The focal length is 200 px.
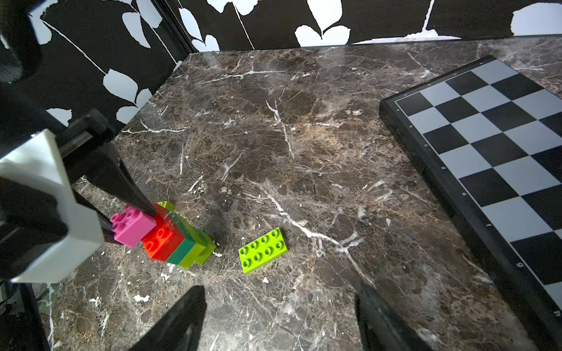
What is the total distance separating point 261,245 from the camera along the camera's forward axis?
26.4cm

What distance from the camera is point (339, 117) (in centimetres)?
33.6

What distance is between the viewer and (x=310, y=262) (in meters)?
0.242

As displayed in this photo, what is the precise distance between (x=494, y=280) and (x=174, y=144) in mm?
554

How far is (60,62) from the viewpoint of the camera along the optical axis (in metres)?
0.507

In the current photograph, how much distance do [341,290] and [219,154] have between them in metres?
0.304

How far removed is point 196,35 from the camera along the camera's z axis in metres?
0.670

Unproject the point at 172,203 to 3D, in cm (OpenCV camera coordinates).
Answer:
(-20.2, 4.0, 37.4)

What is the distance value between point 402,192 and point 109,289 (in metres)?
0.469

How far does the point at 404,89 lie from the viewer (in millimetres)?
318

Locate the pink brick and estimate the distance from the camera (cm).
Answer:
[133,228], 19.6 cm

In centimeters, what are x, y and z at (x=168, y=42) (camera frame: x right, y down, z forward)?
(-38.0, -44.6, 67.8)

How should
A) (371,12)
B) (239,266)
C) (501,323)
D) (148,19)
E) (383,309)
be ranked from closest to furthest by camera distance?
(383,309), (501,323), (239,266), (371,12), (148,19)

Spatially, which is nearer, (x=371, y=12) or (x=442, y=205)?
(x=442, y=205)

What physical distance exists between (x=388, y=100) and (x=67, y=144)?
0.353 m

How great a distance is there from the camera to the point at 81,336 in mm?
302

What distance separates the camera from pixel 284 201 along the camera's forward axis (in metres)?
0.295

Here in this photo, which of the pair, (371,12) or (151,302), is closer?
(151,302)
